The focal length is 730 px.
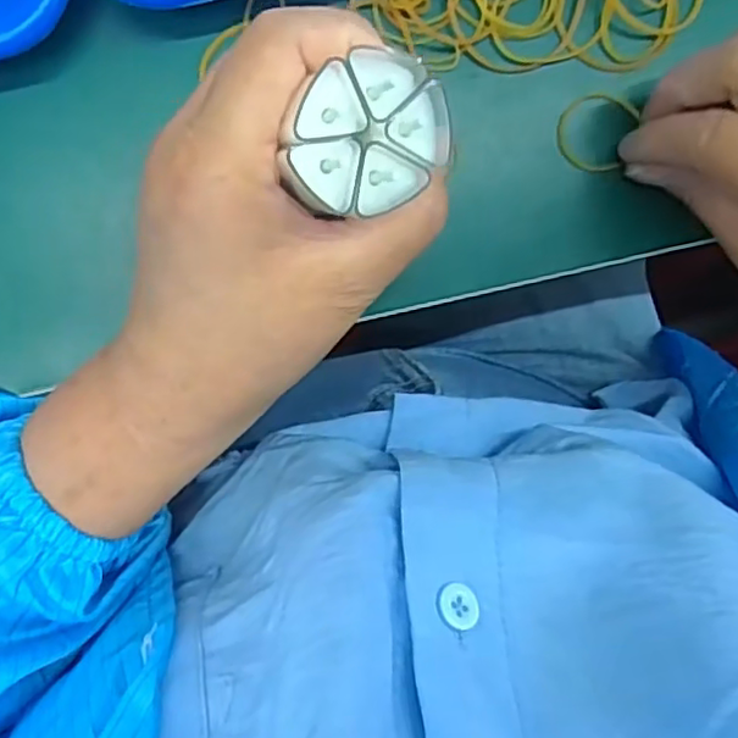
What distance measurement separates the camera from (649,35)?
0.946ft

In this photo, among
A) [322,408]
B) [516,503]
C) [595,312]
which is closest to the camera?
[516,503]

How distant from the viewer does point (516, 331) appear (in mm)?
441

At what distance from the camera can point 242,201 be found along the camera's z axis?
0.184 metres

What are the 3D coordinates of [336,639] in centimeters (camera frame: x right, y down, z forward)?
(-0.8, 6.4, 17.9)

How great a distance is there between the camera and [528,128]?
11.33 inches

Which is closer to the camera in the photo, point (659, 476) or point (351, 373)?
point (659, 476)

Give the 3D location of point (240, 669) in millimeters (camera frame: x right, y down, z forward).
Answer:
(-34, 79, 198)

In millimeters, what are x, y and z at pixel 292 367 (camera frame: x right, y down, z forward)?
(-22, -1, 208)

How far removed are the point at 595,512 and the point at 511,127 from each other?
0.149 meters

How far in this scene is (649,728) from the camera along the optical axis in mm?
196

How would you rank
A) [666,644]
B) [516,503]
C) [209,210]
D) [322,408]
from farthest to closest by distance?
[322,408] → [516,503] → [666,644] → [209,210]

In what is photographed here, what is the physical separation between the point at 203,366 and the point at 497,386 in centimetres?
19.9

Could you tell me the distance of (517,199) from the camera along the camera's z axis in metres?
0.291

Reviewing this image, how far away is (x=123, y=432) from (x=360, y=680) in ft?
0.319

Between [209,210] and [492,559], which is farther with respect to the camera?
[492,559]

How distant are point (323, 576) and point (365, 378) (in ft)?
0.586

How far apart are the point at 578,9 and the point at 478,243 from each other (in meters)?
0.098

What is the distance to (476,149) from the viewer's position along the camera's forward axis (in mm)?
285

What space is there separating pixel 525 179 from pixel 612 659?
0.173 metres

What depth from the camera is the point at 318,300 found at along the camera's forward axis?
200 mm

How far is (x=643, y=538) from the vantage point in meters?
0.235

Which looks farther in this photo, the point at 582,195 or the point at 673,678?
the point at 582,195
